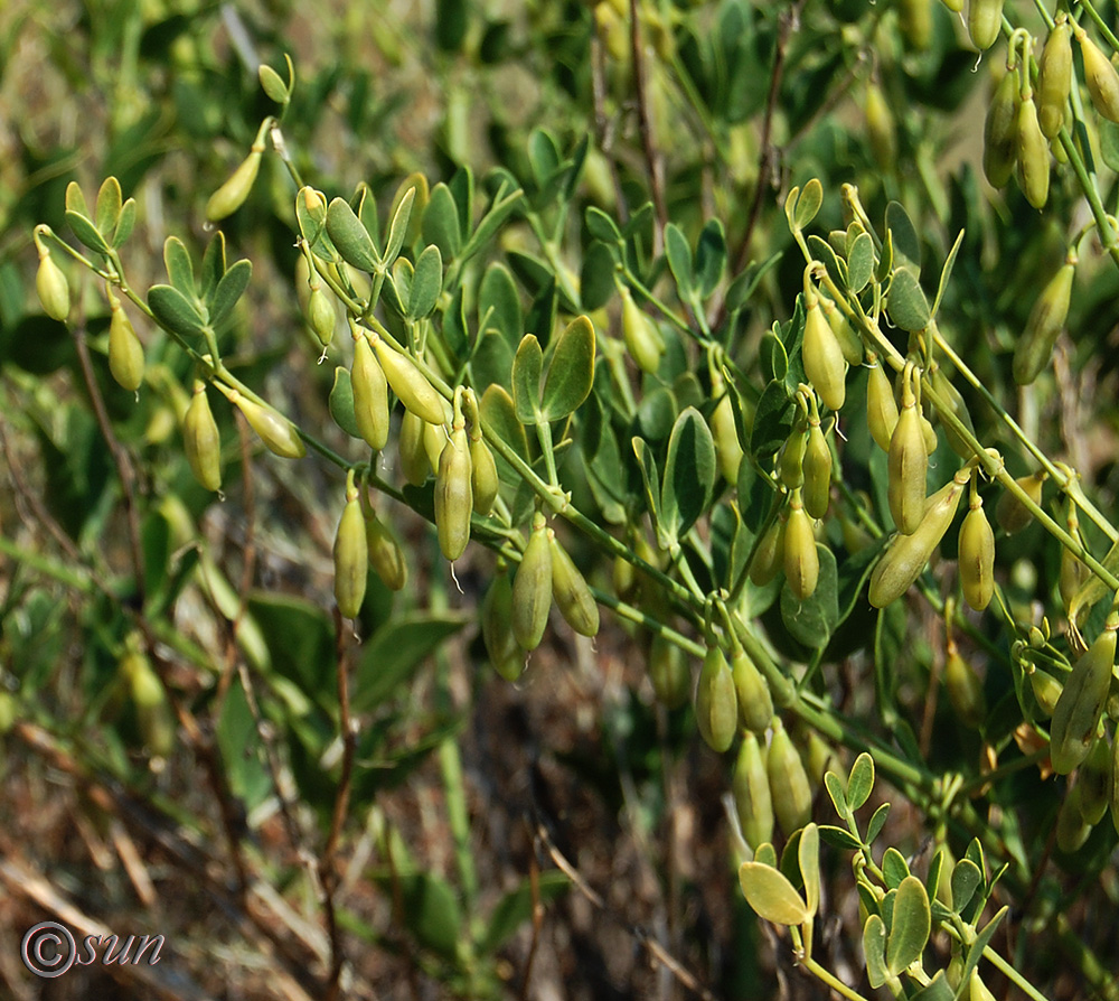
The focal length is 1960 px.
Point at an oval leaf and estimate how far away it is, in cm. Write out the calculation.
Pixel: (570, 371)
Edge pixels: (555, 420), (584, 316)
Size in the image = sqrt((584 - 555)^2 + (420 - 316)^2) = 108 px
Actual size ≈ 2.1 cm
Depth = focal length * actual size / size in the image = 1960 * 2.1 / 108 = 38.1 cm
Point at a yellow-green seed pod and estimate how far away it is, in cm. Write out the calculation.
Pixel: (908, 465)
Edge pixels: (906, 534), (911, 370)
Size in the image = sqrt((911 - 906)^2 + (534 - 370)^2) = 164 px
Actual size ≈ 2.9 cm
Depth = focal length * actual size / size in the image = 1960 * 2.9 / 164 = 34.7 cm
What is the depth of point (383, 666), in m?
0.50
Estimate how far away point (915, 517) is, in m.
0.35
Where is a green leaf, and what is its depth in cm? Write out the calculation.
Pixel: (687, 473)
Edge pixels: (678, 538), (695, 409)
Size in the image = sqrt((695 - 678)^2 + (538 - 409)^2) = 130 px
Actual size ≈ 2.6 cm
Depth = focal length * actual size / size in the image = 1960 * 2.6 / 130 = 39.2 cm
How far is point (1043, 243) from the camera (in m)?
0.51
